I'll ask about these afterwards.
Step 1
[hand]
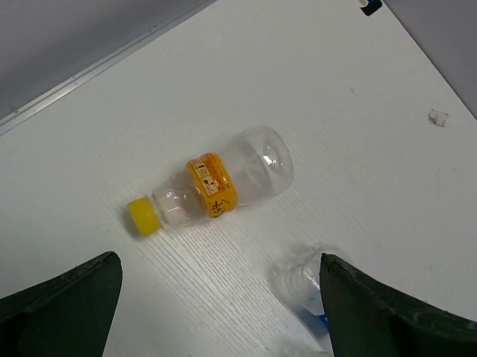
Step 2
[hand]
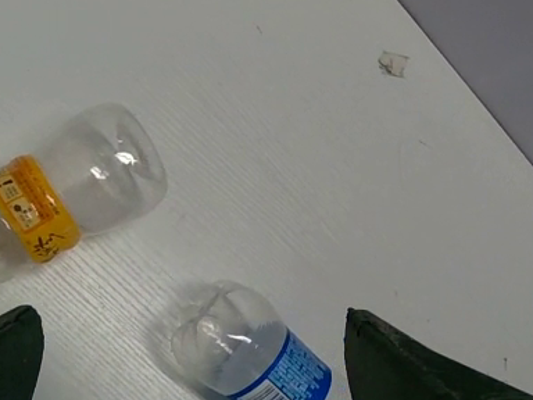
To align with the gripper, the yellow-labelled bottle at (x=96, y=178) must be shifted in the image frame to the right.
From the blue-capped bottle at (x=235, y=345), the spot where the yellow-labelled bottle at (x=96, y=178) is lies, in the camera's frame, 0.074 metres to the left, 0.091 metres up and 0.020 metres back.
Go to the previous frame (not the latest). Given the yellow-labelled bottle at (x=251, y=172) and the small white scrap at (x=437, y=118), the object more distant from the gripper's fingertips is the small white scrap.
